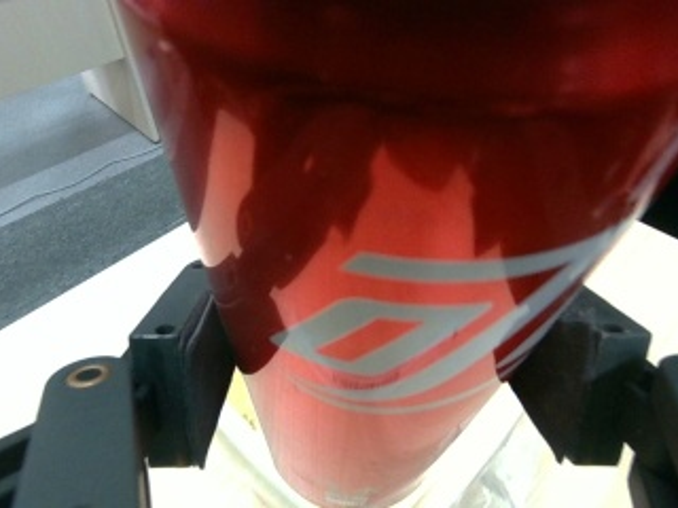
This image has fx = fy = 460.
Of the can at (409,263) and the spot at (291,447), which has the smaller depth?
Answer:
The can at (409,263) is in front.
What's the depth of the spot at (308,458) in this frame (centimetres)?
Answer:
The camera is 9.0 centimetres from the spot at (308,458).
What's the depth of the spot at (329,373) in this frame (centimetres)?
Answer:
Approximately 6.5 centimetres.
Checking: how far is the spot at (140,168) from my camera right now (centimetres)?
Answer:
It's about 156.1 centimetres away.
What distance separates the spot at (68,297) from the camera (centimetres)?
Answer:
That's 40.1 centimetres.
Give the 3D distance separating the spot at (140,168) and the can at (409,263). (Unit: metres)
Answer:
1.688 metres or so.
